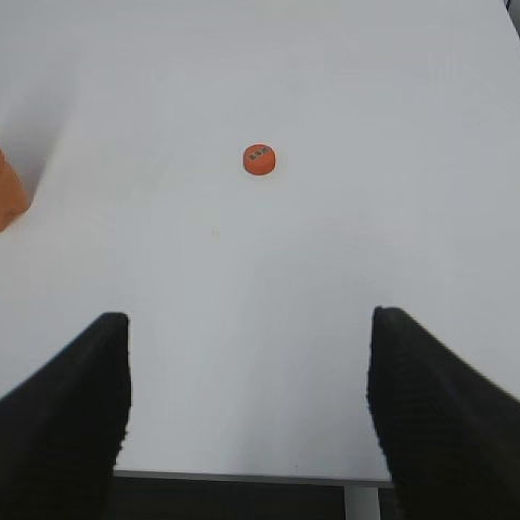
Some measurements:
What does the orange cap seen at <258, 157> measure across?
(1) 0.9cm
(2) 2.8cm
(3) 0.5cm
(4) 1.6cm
(2) 2.8cm
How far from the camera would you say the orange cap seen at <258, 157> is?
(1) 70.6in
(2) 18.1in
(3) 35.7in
(2) 18.1in
